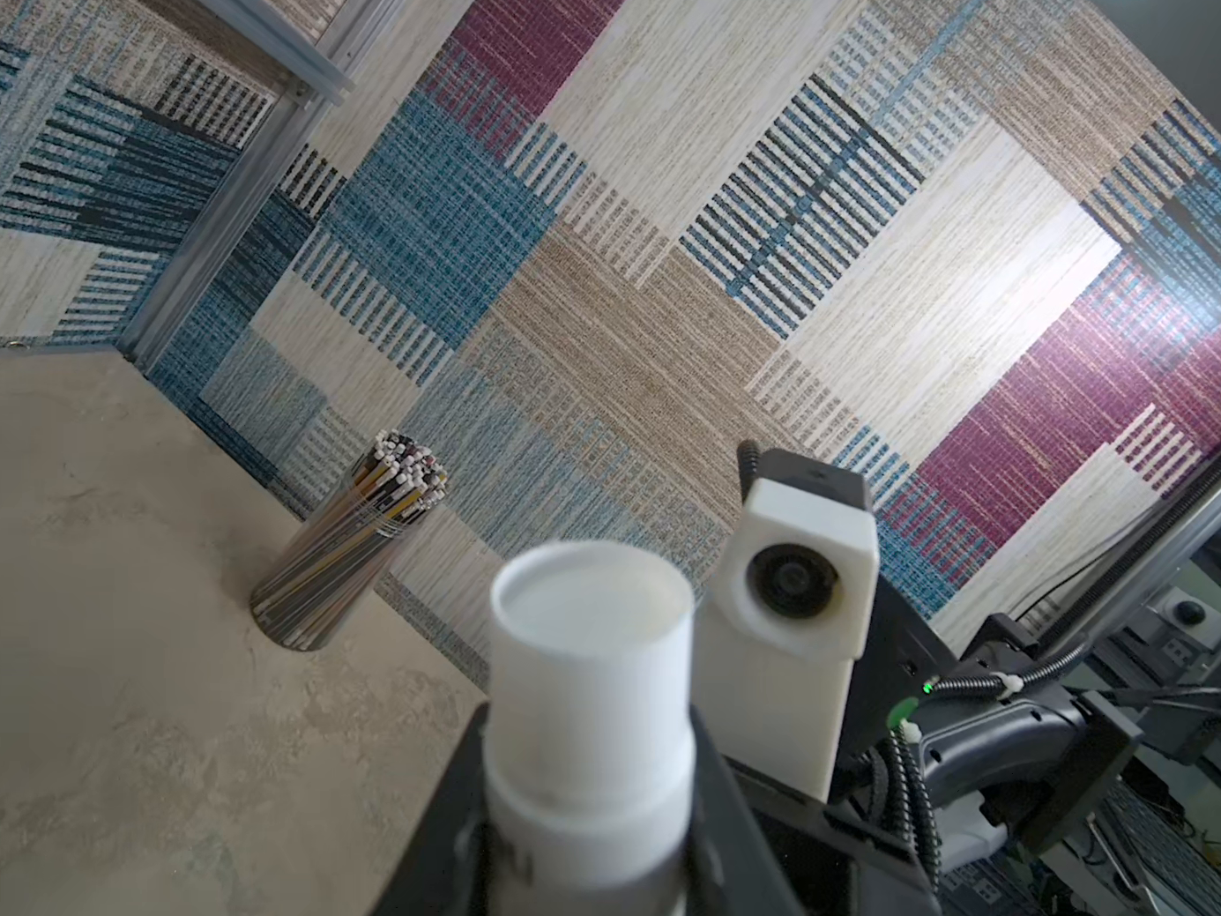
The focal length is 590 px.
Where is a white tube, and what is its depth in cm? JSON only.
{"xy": [589, 755], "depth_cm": 6.3}
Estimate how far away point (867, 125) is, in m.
0.63
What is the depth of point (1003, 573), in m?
0.68
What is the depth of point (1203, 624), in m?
0.62
